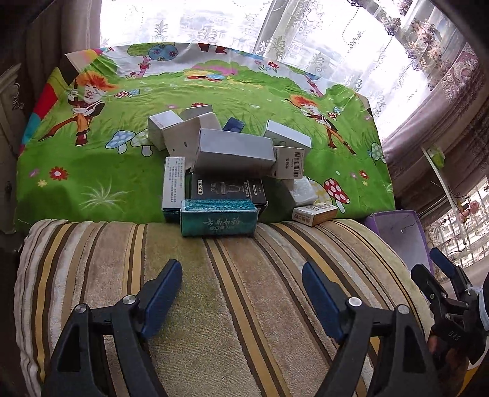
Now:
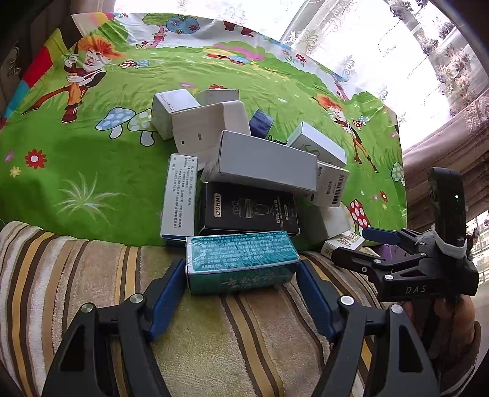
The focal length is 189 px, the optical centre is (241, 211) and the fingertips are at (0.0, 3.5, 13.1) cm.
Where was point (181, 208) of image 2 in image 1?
[175, 190]
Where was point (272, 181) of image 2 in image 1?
[236, 155]
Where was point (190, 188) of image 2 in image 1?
[181, 177]
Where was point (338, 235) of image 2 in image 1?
[308, 204]
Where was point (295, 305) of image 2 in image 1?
[263, 249]
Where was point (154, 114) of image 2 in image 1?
[150, 132]
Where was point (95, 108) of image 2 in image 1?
[102, 133]
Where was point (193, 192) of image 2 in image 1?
[183, 180]
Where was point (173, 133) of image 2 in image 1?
[165, 144]
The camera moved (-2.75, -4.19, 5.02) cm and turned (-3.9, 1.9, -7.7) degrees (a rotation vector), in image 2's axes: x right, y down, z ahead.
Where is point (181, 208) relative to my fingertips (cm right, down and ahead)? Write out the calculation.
In image 1: (175, 190)
Lens distortion: small
Corrected for the turn = (175, 190) rotated by (3.9, -1.9, 7.7) degrees = (171, 167)
Shift in y = 167 - 208 = -41 px
Pixels from centre = 167 - 211 = -44 px
Depth = (focal length × move down - pixels from centre × move ahead) / shift = (189 × (-4.19) - (-44) × 5.02) / (-41) = (-791.91 - (-220.88)) / (-41) = -571.03 / (-41) = 13.9 cm
Right of the camera ≈ -4.6 cm
Down from the camera ≈ -0.2 cm
Offset = (right, down, depth) - fingertips = (-4.6, -0.2, 13.9) - (0.0, 3.5, 13.1) = (-4.6, -3.7, 0.8) cm
Between the fingers? no
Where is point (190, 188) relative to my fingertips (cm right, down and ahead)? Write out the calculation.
In image 1: (181, 177)
Lens distortion: too large to triangulate
Estimated depth ≈ 14.3 cm
Right of the camera = (x - centre x) × depth / focal length = (190 - 241) × 14.3 / 189 = -3.9 cm
Down from the camera = (y - centre y) × depth / focal length = (188 - 211) × 14.3 / 189 = -1.7 cm
Offset = (right, down, depth) - fingertips = (-3.9, -1.7, 14.3) - (0.0, 3.5, 13.1) = (-3.9, -5.2, 1.2) cm
Between the fingers? no
